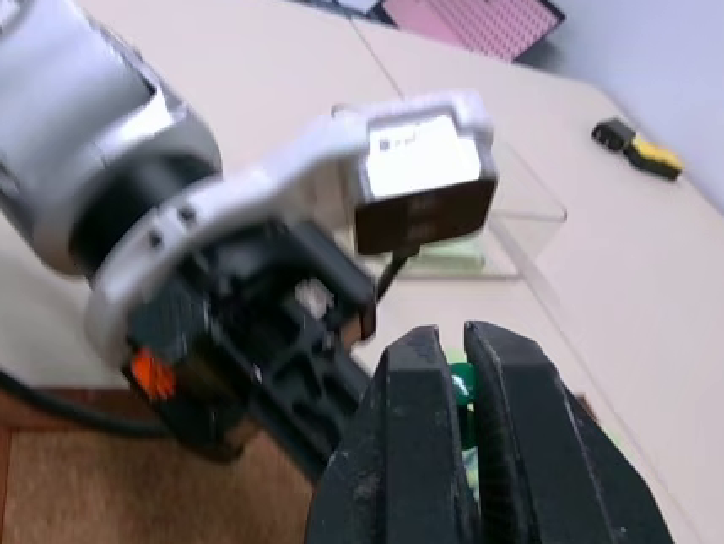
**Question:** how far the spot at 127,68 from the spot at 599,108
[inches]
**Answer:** 29.3 in

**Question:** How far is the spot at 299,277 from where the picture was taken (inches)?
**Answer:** 6.8 in

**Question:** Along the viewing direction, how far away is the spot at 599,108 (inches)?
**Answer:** 32.3 in

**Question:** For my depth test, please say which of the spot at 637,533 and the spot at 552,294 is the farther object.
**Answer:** the spot at 552,294

